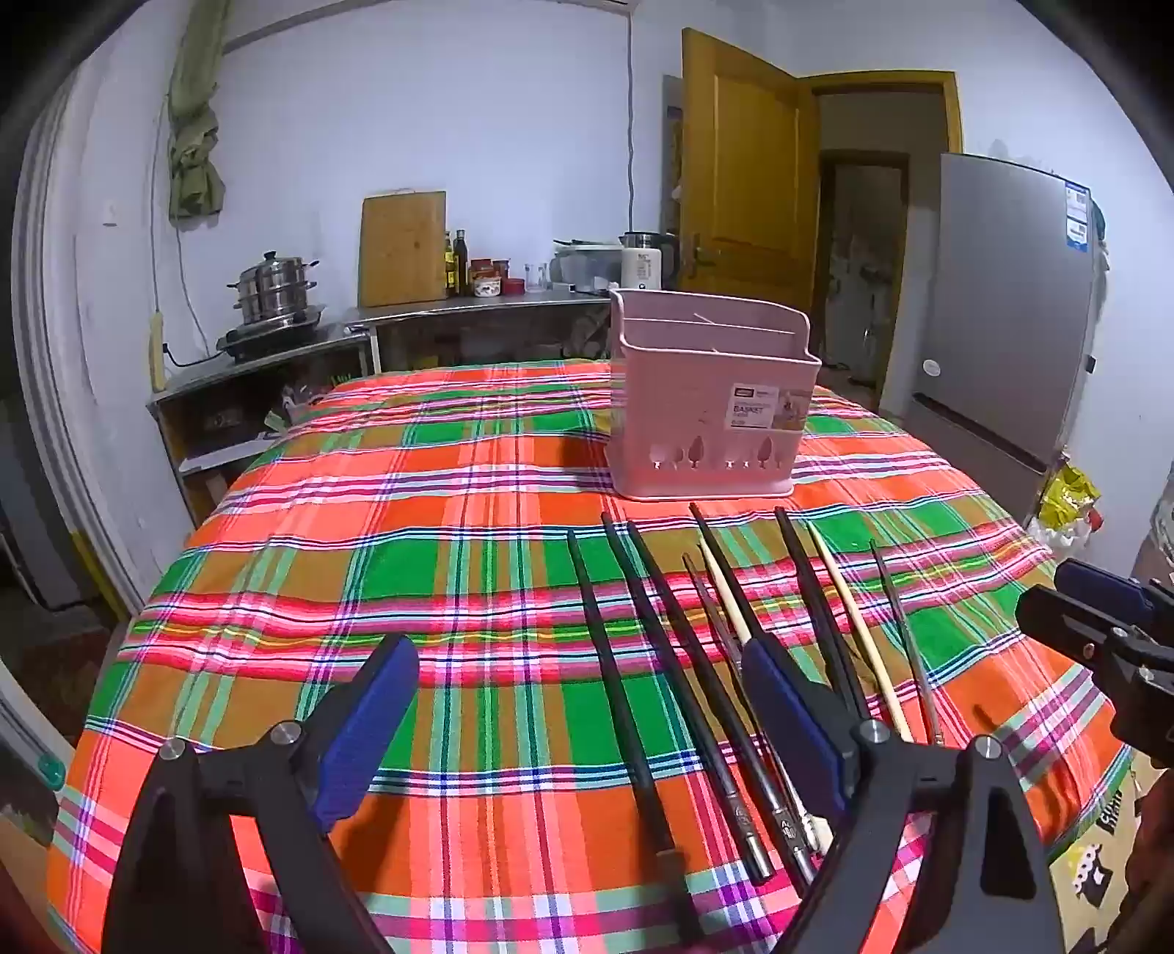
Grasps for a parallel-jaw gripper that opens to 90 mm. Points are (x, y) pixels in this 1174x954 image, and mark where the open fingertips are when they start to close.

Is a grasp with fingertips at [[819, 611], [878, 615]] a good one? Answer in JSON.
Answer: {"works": true}

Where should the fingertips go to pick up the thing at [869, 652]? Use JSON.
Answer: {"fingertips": [[814, 612], [882, 615]]}

